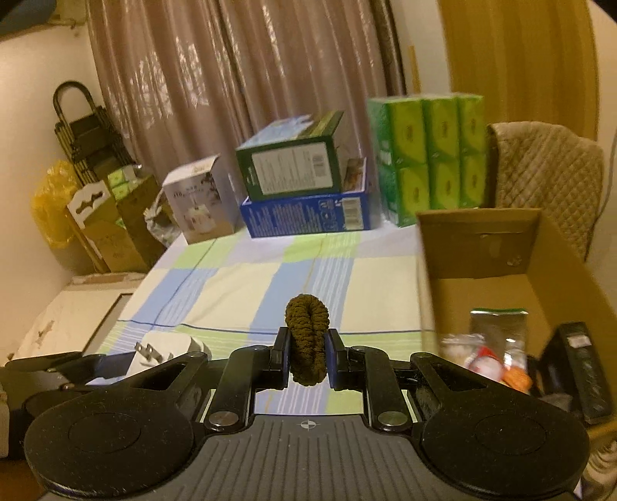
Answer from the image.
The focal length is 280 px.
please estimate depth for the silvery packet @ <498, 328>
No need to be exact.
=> ~292 mm
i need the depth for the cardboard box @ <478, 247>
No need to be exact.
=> ~386 mm
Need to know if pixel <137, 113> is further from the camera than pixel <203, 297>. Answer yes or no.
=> yes
